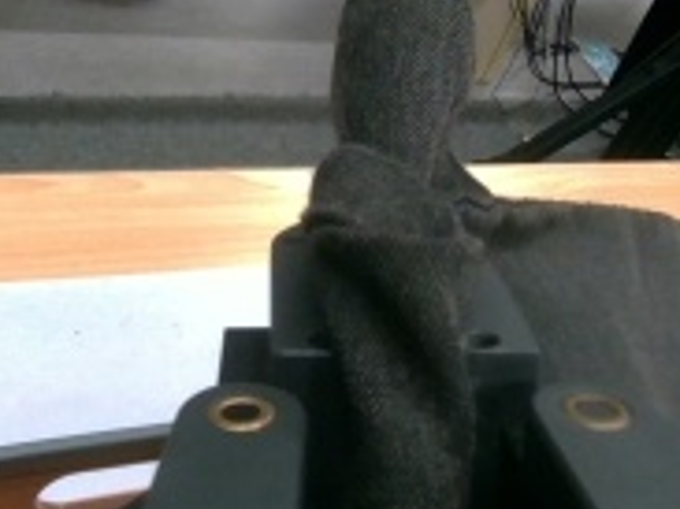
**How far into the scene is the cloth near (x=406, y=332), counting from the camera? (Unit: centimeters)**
The camera is 8.5 cm from the cloth near (x=406, y=332).

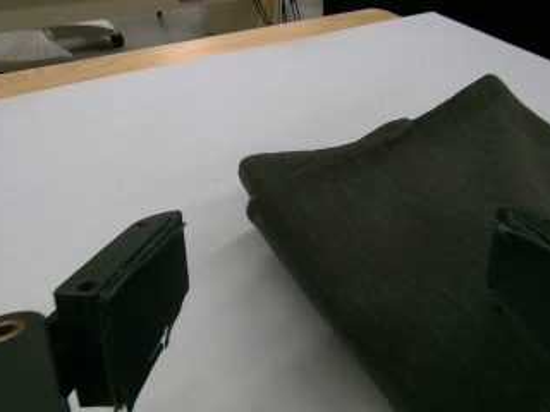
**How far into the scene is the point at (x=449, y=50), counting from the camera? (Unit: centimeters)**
The camera is 41.5 cm from the point at (x=449, y=50).

